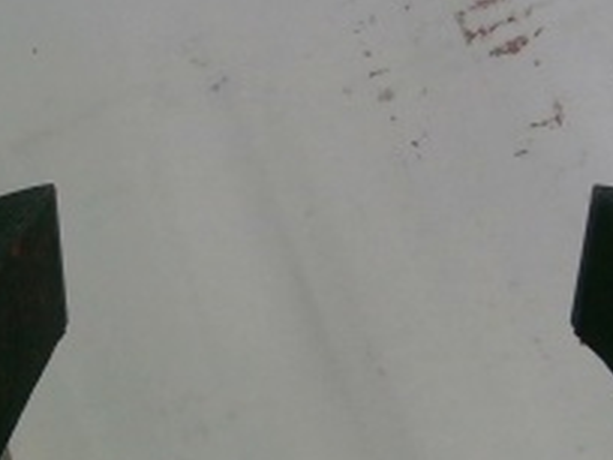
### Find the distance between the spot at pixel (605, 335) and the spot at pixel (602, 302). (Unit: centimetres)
roughly 0.5 cm

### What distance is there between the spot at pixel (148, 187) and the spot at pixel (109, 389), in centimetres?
My estimate is 7.8 cm.

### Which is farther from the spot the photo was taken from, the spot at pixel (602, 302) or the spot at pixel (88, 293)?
The spot at pixel (88, 293), by depth.

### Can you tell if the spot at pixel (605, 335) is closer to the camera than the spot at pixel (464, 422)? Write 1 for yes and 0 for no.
1

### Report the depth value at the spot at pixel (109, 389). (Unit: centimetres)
Its depth is about 24.7 cm.

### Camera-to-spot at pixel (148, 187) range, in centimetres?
Close to 25.6 cm.

